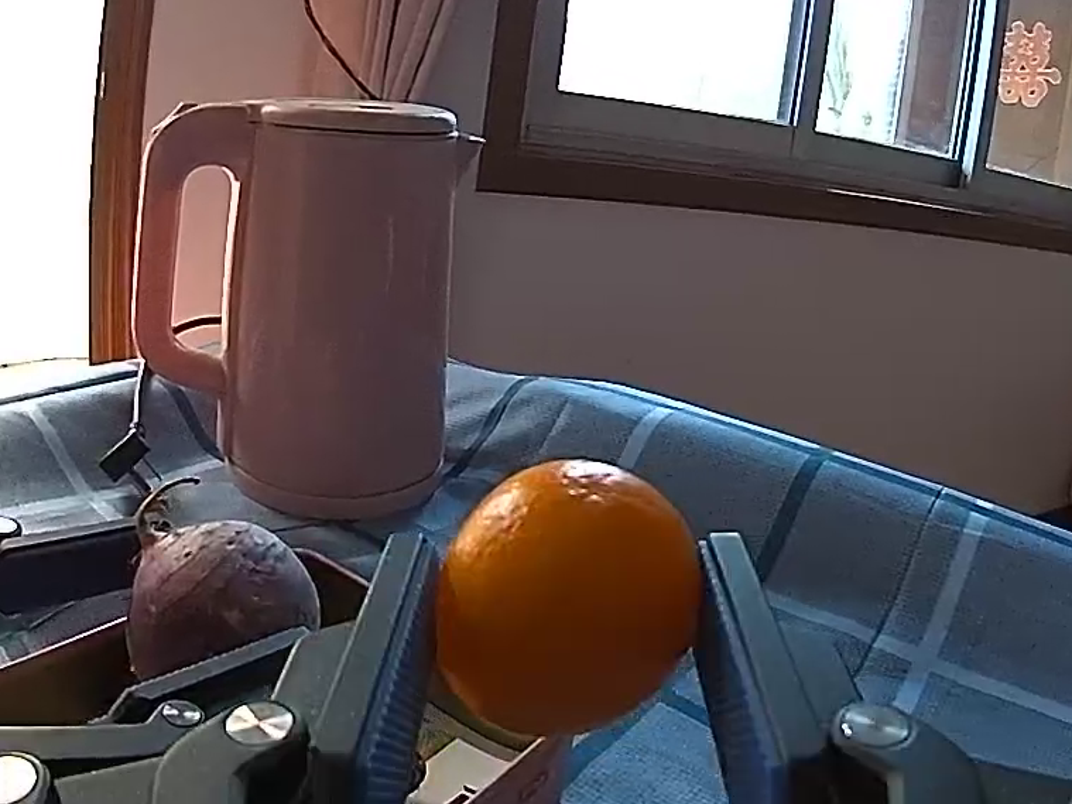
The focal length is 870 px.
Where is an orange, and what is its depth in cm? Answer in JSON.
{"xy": [567, 582], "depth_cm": 10.2}
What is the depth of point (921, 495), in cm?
45.6
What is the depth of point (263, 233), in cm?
44.9
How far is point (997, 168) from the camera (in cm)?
182.2
